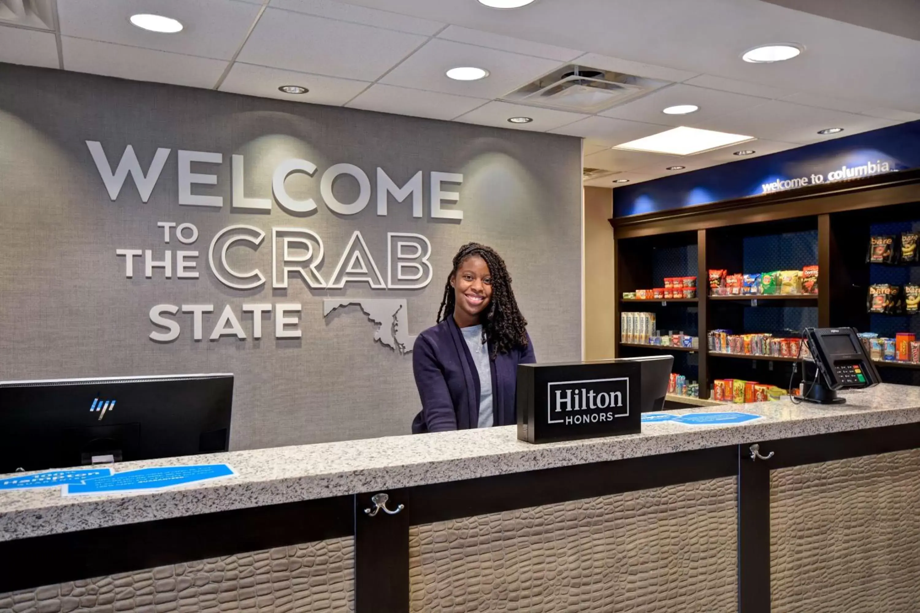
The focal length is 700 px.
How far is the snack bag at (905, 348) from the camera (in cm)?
471.9
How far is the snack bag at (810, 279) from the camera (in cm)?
529.7
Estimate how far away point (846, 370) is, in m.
2.295
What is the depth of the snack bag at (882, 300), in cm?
488.3
